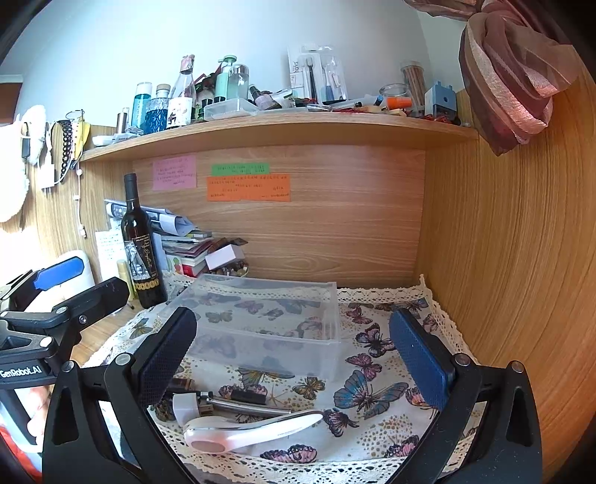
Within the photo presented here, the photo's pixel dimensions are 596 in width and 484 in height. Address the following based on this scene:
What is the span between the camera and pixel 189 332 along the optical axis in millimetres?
96

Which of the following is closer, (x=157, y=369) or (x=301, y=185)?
(x=157, y=369)

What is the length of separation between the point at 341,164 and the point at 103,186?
1.931 feet

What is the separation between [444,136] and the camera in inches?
10.46

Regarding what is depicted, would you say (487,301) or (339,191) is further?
(339,191)

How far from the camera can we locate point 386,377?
26.5 cm

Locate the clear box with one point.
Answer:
(268, 320)

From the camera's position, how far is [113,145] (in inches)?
11.76

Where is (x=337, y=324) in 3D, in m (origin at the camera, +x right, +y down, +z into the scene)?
(0.059, 0.100, 0.284)

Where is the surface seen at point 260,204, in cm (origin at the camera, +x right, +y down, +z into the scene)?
(-7.3, -10.0, 52.4)

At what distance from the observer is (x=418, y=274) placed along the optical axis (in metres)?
0.49

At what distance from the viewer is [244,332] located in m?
0.27

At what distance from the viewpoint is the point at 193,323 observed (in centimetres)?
10.2

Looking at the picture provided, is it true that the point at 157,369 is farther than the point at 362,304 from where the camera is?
No

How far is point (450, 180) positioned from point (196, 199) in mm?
570

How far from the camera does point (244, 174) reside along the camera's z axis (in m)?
0.51

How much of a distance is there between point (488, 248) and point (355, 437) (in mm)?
292

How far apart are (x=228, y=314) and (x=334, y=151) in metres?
0.40
